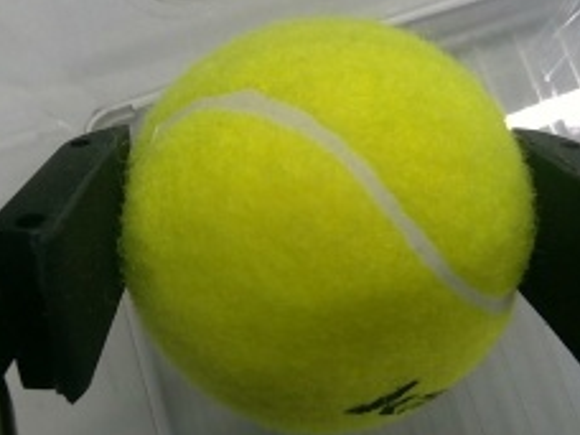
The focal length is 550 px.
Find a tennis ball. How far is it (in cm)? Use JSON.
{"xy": [329, 214], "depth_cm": 7.6}
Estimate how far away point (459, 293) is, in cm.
8.1
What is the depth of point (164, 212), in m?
0.085
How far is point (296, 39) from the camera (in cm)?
8.6
